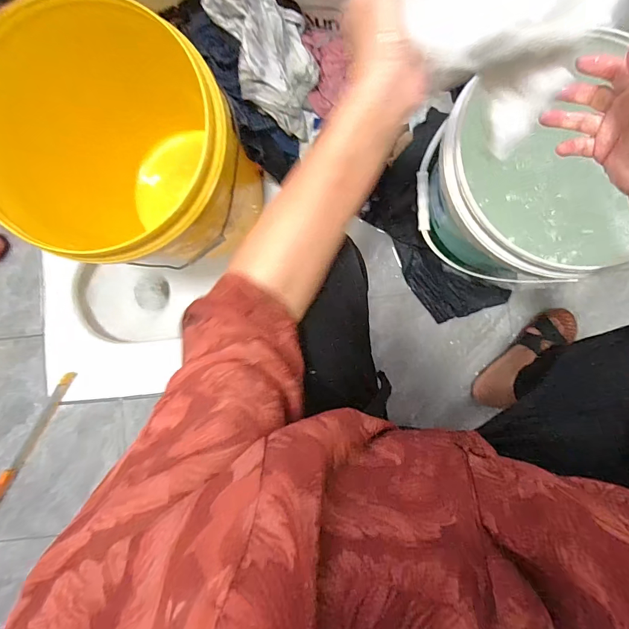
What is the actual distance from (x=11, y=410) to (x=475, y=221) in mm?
967

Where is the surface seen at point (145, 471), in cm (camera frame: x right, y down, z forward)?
(-7.5, 7.0, 18.5)

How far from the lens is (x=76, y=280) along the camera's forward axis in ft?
2.77

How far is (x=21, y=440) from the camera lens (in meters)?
0.86

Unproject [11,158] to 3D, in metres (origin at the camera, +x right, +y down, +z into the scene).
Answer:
(-0.383, -0.202, 0.501)

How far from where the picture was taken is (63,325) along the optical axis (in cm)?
82.7

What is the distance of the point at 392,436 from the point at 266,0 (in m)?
0.56

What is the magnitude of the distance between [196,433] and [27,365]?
2.729ft

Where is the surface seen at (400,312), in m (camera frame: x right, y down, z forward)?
(0.178, -0.007, 0.756)

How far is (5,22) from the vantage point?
42.7 centimetres

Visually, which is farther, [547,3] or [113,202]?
[113,202]

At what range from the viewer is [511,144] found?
32.6cm

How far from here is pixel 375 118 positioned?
0.26 m

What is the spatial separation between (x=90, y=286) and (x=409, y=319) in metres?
0.70

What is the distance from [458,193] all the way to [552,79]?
16.3 cm

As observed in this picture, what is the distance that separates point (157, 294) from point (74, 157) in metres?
0.44

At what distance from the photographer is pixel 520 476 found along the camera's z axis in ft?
0.84

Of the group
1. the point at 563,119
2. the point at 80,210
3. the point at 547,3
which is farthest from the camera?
the point at 80,210

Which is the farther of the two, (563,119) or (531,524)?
(563,119)

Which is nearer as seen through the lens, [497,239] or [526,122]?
[526,122]

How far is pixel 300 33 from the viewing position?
0.52m

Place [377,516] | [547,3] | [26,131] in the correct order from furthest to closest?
[26,131], [547,3], [377,516]

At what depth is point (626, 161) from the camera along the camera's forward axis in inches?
12.61
